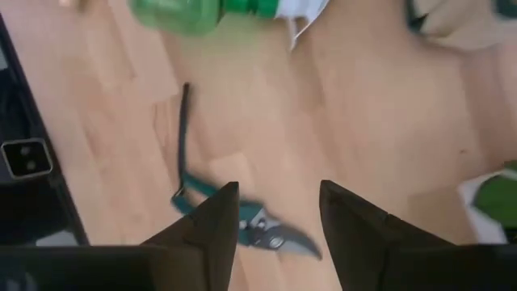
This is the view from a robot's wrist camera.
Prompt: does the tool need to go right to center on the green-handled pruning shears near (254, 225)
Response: no

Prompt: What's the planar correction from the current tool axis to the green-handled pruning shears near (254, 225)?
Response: You'd move 0.012 meters left and 0.112 meters down.

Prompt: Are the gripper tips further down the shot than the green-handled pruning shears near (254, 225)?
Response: No.

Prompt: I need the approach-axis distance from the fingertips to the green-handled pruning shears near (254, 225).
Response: The green-handled pruning shears near (254, 225): 0.126 meters.

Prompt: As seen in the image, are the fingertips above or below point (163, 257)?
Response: In the image, the fingertips are above point (163, 257).

